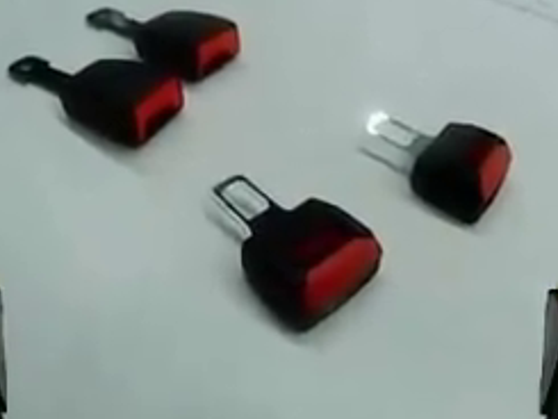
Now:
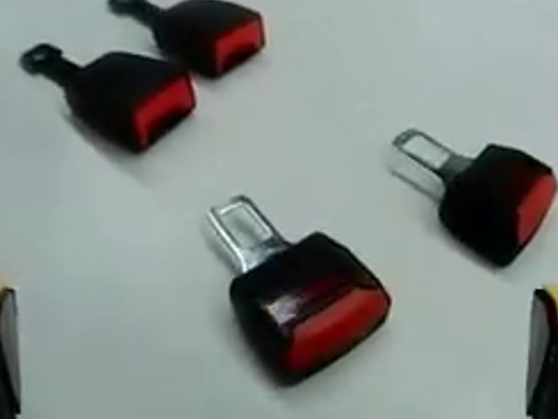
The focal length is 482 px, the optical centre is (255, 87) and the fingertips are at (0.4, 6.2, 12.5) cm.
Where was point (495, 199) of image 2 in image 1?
[458, 166]
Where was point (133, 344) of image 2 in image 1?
[150, 310]
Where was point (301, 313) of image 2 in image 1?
[311, 260]
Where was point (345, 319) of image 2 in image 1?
[347, 263]
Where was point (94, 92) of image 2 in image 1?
[89, 95]
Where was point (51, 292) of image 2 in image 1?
[57, 275]
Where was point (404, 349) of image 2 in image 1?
[395, 293]
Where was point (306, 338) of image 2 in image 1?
[316, 281]
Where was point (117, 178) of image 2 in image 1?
[115, 171]
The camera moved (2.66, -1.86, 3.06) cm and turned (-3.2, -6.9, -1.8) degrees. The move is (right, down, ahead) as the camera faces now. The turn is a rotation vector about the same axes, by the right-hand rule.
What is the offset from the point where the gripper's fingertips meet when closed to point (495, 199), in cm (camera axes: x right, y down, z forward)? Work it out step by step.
In image 1: (458, 166)
Lens distortion: too large to triangulate
Depth: about 19.4 cm
Right of the camera: about 10.8 cm
Down from the camera: about 5.1 cm
From the fingertips = (right, down, depth) - fingertips = (10.8, 5.1, 19.4) - (0.4, 6.2, 12.5) = (10.4, -1.1, 6.9) cm
Between the fingers? no
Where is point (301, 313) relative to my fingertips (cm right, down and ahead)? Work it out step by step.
In image 1: (311, 260)
Lens distortion: too large to triangulate
Depth: about 15.9 cm
Right of the camera: about 1.6 cm
Down from the camera: about 8.1 cm
From the fingertips = (right, down, depth) - fingertips = (1.6, 8.1, 15.9) - (0.4, 6.2, 12.5) = (1.2, 1.9, 3.4) cm
Between the fingers? no
